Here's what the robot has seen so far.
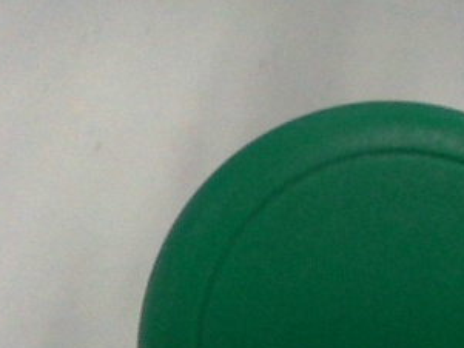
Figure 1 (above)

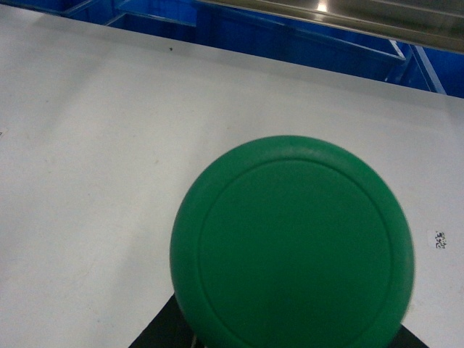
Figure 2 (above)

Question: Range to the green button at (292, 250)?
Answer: About 6.6 centimetres.

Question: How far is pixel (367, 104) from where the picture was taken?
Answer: About 38.8 centimetres.

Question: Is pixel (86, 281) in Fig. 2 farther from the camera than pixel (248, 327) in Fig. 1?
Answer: Yep.

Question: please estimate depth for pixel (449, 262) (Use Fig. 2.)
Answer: About 27.0 centimetres.

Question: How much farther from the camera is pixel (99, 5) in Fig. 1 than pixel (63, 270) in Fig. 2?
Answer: 10.5 centimetres.

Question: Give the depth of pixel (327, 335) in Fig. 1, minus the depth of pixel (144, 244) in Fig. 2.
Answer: -18.7 centimetres.

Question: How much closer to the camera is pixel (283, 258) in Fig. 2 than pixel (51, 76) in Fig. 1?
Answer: 24.6 centimetres.

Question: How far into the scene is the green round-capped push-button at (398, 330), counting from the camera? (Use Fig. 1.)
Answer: About 6.4 centimetres.

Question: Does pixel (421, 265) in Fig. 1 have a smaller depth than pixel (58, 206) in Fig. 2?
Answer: Yep.

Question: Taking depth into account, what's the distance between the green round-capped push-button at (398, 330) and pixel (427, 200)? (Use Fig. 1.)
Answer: About 1.4 centimetres.

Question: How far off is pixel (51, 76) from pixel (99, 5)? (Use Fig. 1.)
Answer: About 5.3 centimetres.

